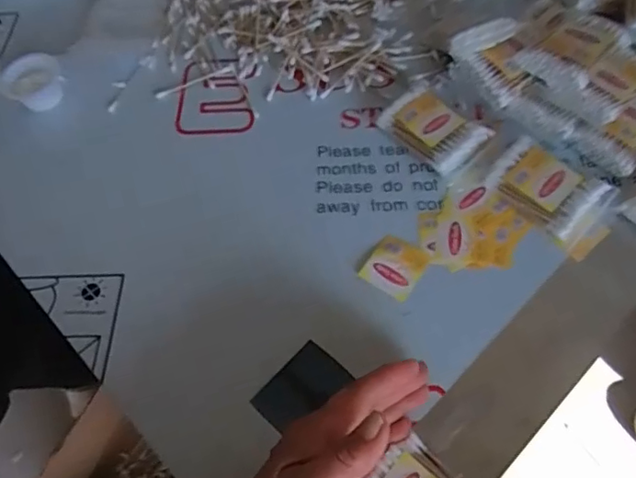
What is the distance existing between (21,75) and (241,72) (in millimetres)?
200

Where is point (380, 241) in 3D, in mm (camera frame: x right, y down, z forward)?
(48, 2, 432)

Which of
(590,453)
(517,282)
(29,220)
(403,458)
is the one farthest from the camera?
(590,453)

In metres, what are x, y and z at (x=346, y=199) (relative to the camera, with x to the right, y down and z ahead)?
(0.023, -0.031, 0.457)

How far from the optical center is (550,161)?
433mm

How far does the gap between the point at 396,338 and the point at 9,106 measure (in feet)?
1.32

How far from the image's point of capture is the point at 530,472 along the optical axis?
0.77 m

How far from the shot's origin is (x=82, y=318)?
16.58 inches

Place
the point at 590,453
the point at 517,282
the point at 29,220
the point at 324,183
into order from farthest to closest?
the point at 590,453 > the point at 29,220 > the point at 324,183 > the point at 517,282

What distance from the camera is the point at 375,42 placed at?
0.52m

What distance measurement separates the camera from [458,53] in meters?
0.46

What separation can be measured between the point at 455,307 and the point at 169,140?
28.3 cm

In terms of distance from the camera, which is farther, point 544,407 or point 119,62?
point 119,62

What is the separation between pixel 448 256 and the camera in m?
0.42

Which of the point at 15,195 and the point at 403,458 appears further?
the point at 15,195

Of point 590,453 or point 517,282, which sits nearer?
point 517,282

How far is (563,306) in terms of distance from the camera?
1.287 feet

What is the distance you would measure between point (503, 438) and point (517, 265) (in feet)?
0.41

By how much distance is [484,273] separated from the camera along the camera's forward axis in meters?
0.41

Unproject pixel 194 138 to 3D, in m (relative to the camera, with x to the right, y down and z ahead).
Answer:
(-0.109, -0.089, 0.501)

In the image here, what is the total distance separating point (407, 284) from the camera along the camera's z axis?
0.41 m

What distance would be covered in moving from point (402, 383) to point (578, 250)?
0.567ft

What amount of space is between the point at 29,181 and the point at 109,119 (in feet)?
0.31
